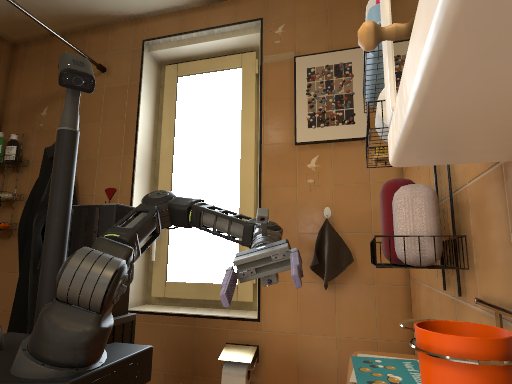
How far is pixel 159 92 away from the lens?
78.32 inches

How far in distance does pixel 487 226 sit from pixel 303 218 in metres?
0.977

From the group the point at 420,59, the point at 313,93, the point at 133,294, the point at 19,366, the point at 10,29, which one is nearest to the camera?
the point at 420,59

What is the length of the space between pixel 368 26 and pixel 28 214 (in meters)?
1.847

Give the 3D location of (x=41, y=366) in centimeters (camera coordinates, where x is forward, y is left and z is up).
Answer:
(61.0, 37.6, -30.6)

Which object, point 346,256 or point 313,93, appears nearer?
point 346,256

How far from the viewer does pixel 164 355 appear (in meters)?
1.532

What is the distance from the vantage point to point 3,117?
2.078m

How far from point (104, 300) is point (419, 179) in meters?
0.887

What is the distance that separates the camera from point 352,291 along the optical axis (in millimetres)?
1359

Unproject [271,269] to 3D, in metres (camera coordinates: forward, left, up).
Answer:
(0.666, -0.030, -0.148)

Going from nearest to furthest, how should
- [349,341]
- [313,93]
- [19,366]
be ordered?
1. [19,366]
2. [349,341]
3. [313,93]

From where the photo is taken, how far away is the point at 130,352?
777 mm

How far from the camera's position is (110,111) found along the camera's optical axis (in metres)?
1.855

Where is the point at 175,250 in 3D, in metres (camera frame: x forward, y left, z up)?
(1.771, 0.410, -0.298)

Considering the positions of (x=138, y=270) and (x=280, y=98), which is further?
(x=138, y=270)

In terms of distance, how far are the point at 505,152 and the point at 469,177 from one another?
268 millimetres

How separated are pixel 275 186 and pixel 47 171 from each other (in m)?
1.150

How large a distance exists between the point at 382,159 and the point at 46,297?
86.0 cm

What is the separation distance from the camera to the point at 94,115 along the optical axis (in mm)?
1882

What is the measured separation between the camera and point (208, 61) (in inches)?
74.61

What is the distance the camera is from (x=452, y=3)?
0.450ft

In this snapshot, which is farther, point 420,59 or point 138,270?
point 138,270
